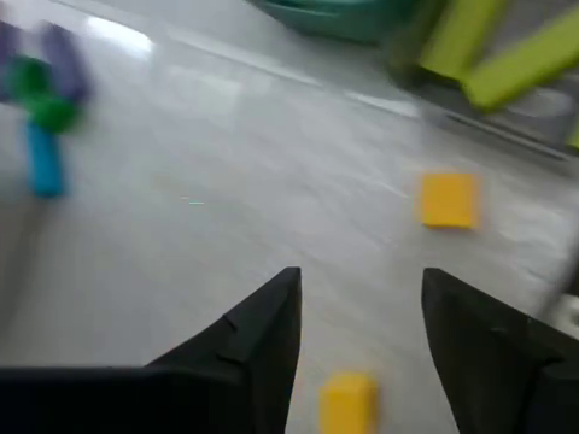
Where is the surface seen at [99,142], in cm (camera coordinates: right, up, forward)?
(-16.9, 6.6, 36.7)

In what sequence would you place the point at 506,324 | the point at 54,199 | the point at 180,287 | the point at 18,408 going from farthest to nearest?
the point at 54,199 → the point at 180,287 → the point at 506,324 → the point at 18,408

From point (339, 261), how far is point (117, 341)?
0.716 feet

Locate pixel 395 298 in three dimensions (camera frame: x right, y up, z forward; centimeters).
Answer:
(7.0, -5.4, 25.5)

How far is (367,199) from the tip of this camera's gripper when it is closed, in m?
0.161

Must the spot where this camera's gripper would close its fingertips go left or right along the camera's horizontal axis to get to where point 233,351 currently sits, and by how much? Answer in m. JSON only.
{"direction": "left", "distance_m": 0.029}

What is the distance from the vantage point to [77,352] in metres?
0.377

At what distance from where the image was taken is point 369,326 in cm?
26.2

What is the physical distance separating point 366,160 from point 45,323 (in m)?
0.343

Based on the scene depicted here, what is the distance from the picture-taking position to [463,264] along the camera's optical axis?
0.236m

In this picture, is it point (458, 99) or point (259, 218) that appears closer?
point (458, 99)

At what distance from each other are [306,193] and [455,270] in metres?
0.113

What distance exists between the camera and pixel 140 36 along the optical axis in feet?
1.142

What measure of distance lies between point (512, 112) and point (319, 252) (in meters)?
0.152

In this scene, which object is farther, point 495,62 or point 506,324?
point 495,62

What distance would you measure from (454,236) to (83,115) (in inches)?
13.29

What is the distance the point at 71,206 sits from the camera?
0.381m

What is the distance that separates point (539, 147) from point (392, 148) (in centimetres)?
8.8

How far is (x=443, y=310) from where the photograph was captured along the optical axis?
3.47 inches

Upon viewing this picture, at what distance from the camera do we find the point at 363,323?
0.865 ft

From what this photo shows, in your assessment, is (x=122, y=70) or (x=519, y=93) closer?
(x=519, y=93)

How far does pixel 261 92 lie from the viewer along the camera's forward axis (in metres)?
0.297

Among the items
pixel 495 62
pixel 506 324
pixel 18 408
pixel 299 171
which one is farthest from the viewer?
pixel 299 171

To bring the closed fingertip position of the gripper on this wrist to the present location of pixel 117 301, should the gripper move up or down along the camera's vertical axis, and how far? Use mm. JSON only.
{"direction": "down", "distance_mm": 56}

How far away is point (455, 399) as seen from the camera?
0.084 metres

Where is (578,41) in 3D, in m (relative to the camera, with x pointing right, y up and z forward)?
(0.154, 0.094, 0.195)

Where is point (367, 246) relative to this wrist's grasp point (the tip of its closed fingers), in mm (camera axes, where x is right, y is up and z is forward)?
(32, -2, 155)
